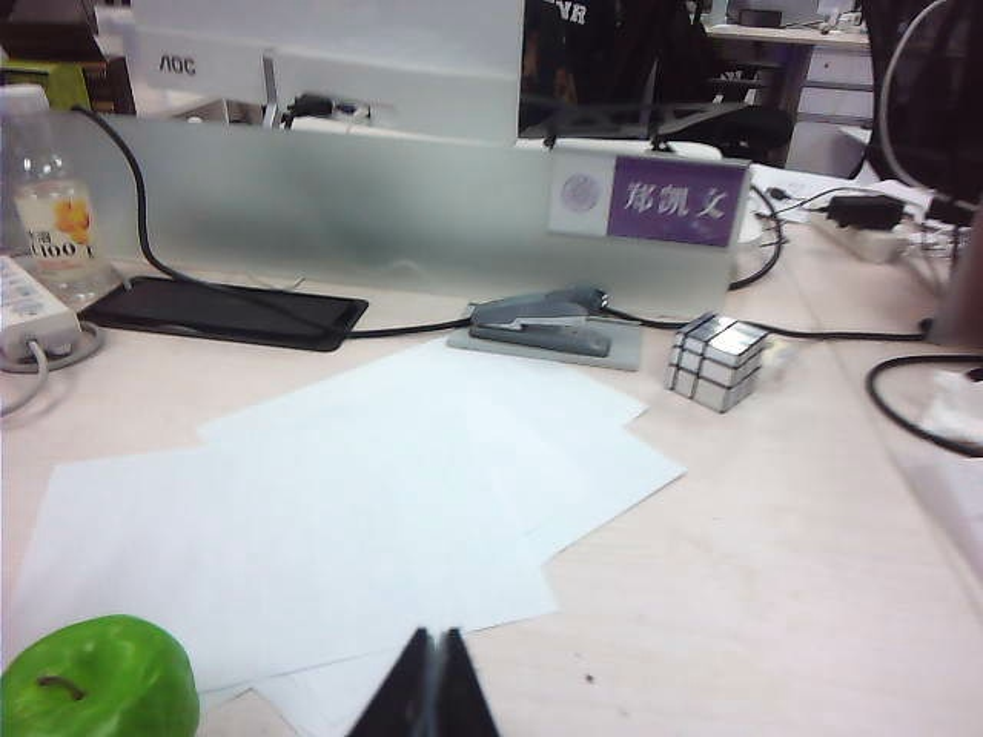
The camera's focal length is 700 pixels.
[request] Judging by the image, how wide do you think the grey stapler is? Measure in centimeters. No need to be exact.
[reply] 5 cm
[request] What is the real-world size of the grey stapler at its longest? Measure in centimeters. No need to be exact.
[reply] 11 cm
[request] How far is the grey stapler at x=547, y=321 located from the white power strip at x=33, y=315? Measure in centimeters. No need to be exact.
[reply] 44 cm
